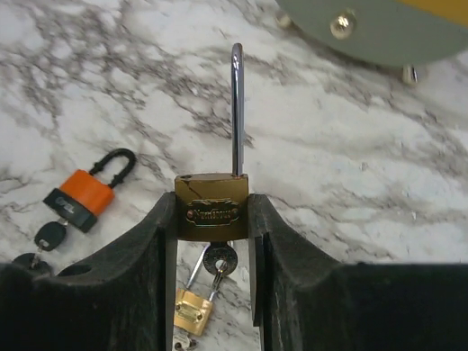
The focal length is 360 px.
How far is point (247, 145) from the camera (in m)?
0.339
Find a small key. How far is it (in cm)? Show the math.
Position in the image: (51, 235)
Edge pixels: (42, 226), (60, 244)
Size in the image = √((60 - 42)² + (244 - 226)²) = 25 px
Actual size ≈ 2.2 cm
Depth = focal length × actual size / size in the image = 360 × 2.2 / 25 = 31.7 cm
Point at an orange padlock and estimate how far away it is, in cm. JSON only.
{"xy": [83, 197], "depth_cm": 29.8}
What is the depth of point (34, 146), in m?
0.350
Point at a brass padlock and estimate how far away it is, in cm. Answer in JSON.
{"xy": [211, 199], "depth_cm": 14.1}
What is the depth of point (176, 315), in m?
0.262
